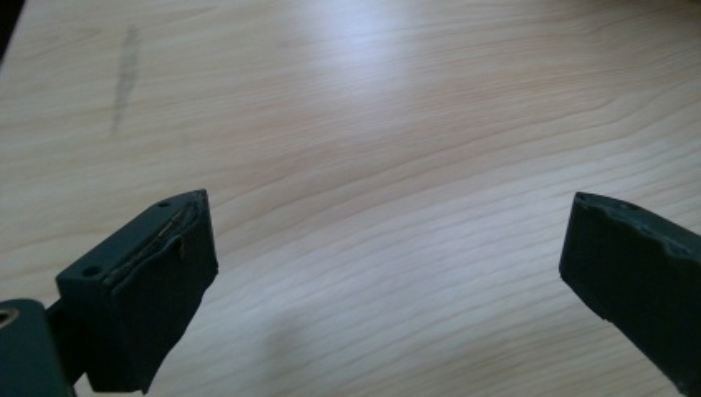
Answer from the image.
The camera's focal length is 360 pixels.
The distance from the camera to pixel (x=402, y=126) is 17 cm.
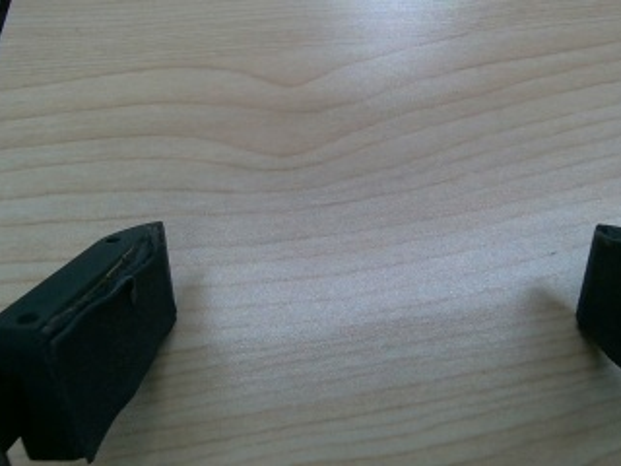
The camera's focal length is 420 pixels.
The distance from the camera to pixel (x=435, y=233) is 10 cm.
